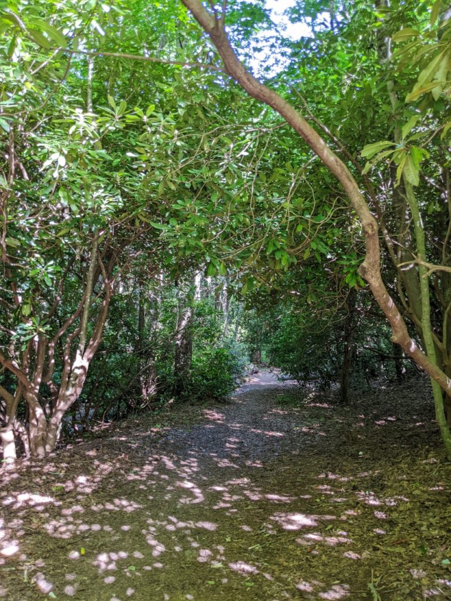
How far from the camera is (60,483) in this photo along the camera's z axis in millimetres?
4434

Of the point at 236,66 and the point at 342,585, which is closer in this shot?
the point at 236,66

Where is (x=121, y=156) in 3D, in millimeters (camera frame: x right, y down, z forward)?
(-1150, -1600, 4574)

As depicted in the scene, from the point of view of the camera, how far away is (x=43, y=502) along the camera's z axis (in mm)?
4008

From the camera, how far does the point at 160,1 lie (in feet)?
21.0

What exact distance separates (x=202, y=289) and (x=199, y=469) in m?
6.12

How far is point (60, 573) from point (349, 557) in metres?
2.10

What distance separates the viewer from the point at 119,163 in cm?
463

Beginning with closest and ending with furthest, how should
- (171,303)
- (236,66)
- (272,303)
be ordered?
(236,66), (272,303), (171,303)

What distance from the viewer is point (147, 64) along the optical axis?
460 cm

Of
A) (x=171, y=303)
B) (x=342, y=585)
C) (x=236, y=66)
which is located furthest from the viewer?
(x=171, y=303)

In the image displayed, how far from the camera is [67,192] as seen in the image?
3756mm

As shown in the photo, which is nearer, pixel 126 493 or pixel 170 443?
pixel 126 493

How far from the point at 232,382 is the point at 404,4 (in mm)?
9641

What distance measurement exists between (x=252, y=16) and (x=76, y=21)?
356 cm

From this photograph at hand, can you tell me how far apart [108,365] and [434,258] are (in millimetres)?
6136

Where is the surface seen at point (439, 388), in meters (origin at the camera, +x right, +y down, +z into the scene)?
(1.93, 0.80, 3.73)

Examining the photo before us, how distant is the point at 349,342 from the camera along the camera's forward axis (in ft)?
30.1

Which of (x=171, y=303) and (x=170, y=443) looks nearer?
(x=170, y=443)

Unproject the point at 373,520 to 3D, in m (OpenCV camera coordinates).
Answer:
(1.23, 1.83, 3.42)

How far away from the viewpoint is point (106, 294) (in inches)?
237

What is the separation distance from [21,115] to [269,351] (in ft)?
34.7

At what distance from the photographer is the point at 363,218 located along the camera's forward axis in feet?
7.45
